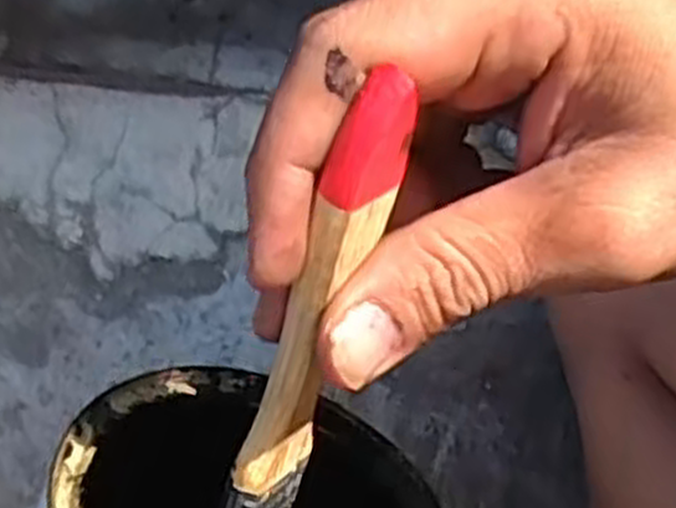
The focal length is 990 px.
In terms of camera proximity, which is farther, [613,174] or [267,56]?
[267,56]

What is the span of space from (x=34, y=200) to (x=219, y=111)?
0.360 feet

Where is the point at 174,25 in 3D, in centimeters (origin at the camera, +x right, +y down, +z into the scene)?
(-8.8, -12.3, 54.3)

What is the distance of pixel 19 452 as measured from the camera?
0.511m

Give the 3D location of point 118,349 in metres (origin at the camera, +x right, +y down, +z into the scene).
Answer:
(-0.115, 0.050, 0.520)

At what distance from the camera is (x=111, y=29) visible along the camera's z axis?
54.4cm

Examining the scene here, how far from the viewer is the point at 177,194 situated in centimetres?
52.1

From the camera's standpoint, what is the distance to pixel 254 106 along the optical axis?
0.514 meters

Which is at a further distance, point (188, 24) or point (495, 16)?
point (188, 24)

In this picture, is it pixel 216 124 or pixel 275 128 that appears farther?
pixel 216 124

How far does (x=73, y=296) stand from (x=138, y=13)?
0.514 feet

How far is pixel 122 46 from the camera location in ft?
1.752

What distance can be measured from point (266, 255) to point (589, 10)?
0.069 metres

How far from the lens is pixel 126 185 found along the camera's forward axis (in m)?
0.525

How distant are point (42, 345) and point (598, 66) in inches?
16.22

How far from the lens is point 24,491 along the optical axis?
20.02 inches

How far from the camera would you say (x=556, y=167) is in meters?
0.182

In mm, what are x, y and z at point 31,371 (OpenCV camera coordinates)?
(-160, 62, 520)

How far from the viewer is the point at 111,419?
0.781 ft

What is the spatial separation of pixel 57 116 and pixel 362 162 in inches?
15.59

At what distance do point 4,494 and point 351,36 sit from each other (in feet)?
1.361
